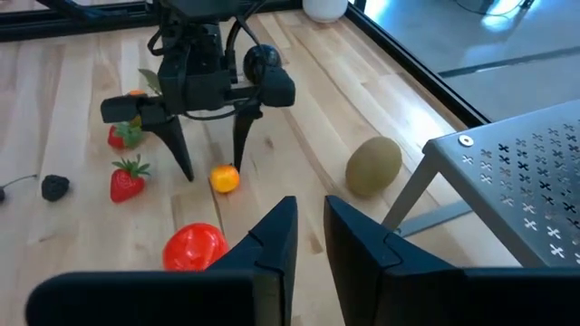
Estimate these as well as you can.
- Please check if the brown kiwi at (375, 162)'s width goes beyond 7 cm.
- no
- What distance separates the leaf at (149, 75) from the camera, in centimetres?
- Around 37.7 cm.
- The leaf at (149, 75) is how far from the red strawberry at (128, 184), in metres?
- Approximately 0.155 m.
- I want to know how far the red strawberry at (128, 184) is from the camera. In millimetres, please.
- Somewhere near 298 mm.
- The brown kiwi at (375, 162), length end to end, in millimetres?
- Somewhere around 70 mm.
